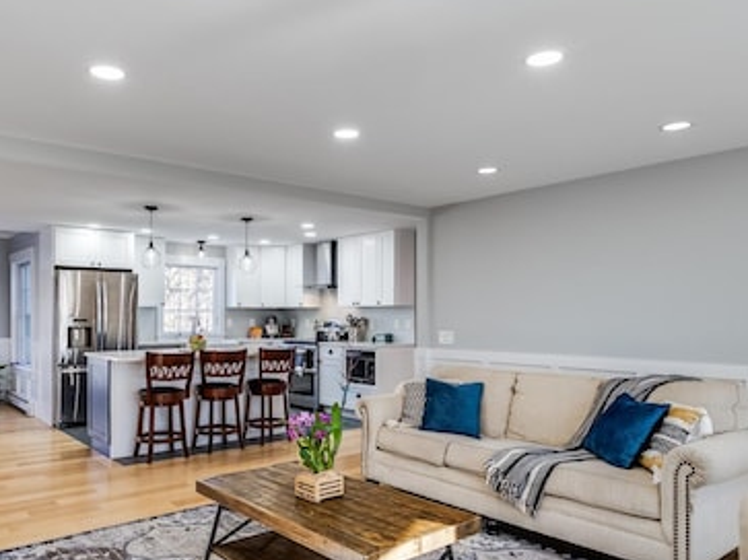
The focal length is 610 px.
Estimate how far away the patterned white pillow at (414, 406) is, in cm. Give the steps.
Edge pixels: (415, 380), (411, 426)
True span ≈ 34.2 cm
Apparent span = √((415 − 411)² + (426 − 380)²) = 46 px
Distance = focal length × true span / apparent span = 610 × 34.2 / 46 = 453.5 cm
